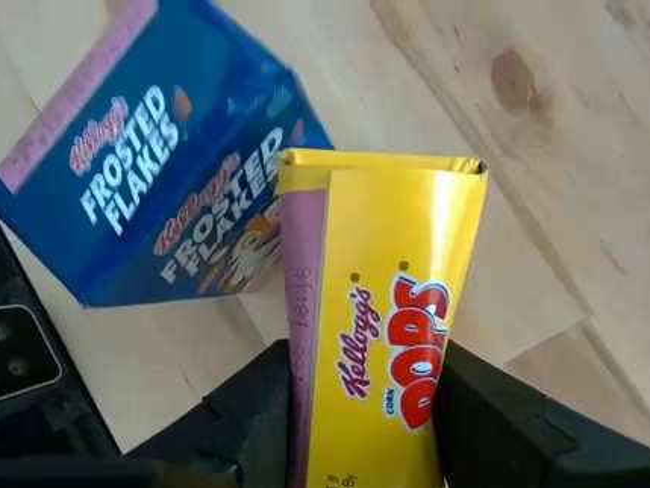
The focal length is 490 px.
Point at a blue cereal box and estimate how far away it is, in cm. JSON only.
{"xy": [129, 190], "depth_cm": 10.8}
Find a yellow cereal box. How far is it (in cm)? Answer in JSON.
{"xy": [378, 211], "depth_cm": 8.4}
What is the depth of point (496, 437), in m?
0.070
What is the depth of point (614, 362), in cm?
20.5
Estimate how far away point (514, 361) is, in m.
0.212
